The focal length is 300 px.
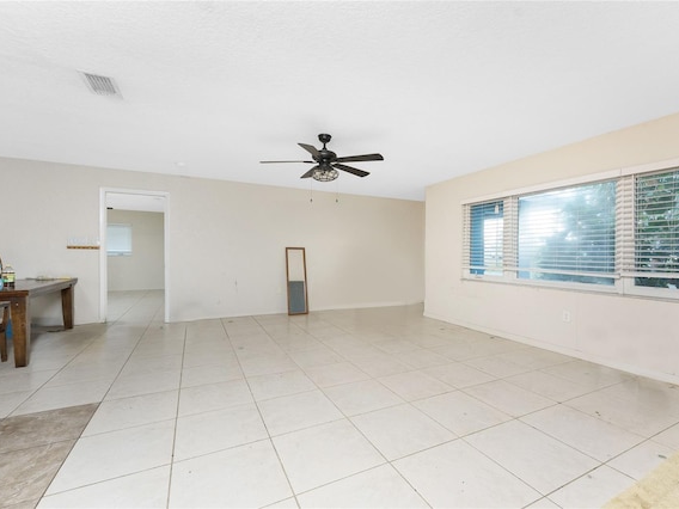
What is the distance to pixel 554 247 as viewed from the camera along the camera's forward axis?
365 cm

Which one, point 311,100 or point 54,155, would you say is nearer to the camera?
point 311,100

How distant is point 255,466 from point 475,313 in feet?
12.8

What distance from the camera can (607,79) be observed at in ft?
7.22

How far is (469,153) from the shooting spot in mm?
3900

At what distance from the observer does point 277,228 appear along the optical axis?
5.97 metres

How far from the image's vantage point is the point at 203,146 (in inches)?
154

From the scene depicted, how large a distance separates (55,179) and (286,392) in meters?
4.91

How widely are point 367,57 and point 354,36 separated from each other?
0.22 meters

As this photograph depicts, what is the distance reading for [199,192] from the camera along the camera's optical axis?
5.42 meters

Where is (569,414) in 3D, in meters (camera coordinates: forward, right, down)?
(2.14, 1.69, 1.17)

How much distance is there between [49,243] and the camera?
4732mm

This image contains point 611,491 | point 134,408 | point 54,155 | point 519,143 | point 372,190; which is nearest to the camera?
point 611,491

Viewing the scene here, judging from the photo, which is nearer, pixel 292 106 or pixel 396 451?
pixel 396 451

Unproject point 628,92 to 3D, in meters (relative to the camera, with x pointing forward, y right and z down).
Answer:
(2.35, 2.34, -1.31)

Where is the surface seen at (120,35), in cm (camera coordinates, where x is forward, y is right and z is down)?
(193, -133, -134)

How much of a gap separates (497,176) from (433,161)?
0.98m

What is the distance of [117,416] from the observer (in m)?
2.23

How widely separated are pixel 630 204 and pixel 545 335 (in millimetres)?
1700

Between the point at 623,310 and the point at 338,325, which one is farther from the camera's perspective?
the point at 338,325

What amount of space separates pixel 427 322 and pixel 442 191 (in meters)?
2.31

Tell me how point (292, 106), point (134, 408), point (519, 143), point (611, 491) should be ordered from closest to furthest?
point (611, 491) < point (134, 408) < point (292, 106) < point (519, 143)

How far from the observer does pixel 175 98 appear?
2.71 m
